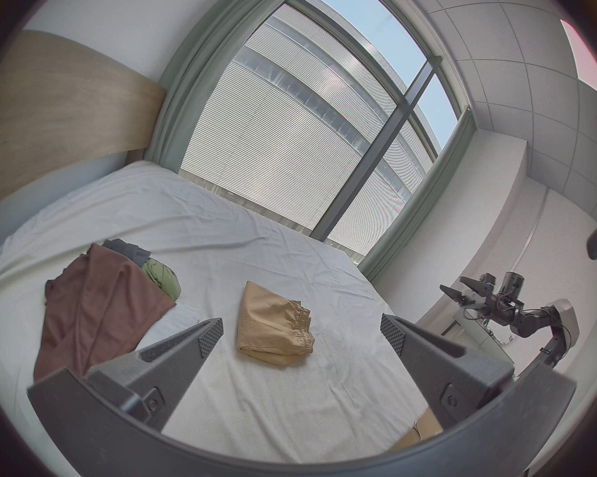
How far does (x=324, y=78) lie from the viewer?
1.01 m

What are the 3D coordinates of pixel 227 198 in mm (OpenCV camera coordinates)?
(-555, -314, 1266)

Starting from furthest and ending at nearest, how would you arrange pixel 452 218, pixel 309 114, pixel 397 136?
1. pixel 452 218
2. pixel 397 136
3. pixel 309 114

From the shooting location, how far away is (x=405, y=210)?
1.73m

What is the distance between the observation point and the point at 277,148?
1.21 m

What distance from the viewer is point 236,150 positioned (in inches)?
44.01

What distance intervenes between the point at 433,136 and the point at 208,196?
2401 millimetres

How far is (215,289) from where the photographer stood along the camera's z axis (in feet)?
1.61

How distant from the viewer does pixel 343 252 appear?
5.881 ft

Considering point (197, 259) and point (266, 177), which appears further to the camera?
point (266, 177)

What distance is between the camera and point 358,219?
171.3cm

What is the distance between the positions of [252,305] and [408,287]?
6.518 feet

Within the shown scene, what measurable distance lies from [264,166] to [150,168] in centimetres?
79.6

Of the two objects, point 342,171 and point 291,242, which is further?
point 342,171

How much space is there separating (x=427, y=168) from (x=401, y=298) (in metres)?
1.61

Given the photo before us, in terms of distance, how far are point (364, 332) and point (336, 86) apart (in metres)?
1.70

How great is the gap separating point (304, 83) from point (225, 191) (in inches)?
40.26

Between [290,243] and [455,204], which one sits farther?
[455,204]

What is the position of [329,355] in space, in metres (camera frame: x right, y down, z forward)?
(0.107, 0.401, 0.516)

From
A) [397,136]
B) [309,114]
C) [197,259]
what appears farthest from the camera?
[397,136]

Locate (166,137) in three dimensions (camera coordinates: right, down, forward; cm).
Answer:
(-83.7, -63.6, 81.4)

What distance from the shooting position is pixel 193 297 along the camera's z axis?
0.42 m

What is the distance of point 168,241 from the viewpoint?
50.7cm
